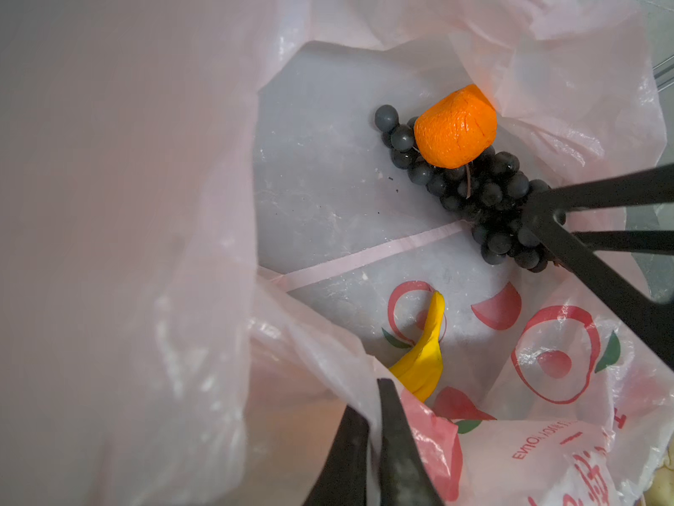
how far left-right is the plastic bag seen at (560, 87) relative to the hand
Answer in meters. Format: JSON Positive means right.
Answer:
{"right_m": 0.121}
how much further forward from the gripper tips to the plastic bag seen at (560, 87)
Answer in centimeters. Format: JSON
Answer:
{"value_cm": 13.7}
